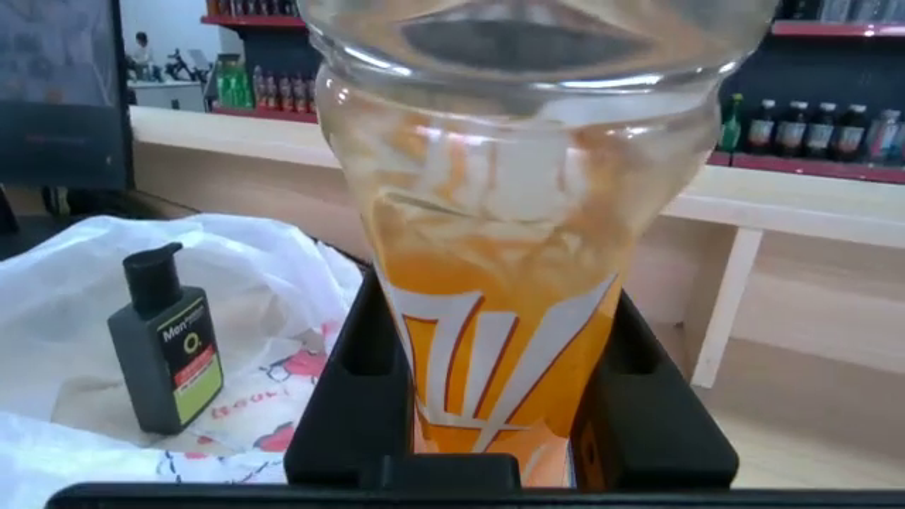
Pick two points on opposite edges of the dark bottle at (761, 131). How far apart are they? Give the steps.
Actual size ~ 17.0 cm
Edges: (761, 103), (761, 153)
Apparent size = 153 - 103 = 50 px
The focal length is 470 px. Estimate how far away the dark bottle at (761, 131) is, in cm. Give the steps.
Distance = focal length * actual size / apparent size = 470 * 17.0 / 50 = 159.8 cm
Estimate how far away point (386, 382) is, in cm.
7.8
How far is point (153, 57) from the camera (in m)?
4.00
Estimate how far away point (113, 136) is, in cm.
56.1
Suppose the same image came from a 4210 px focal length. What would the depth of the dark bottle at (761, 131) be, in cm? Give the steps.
Distance = focal length * actual size / apparent size = 4210 * 17.0 / 50 = 1431.4 cm
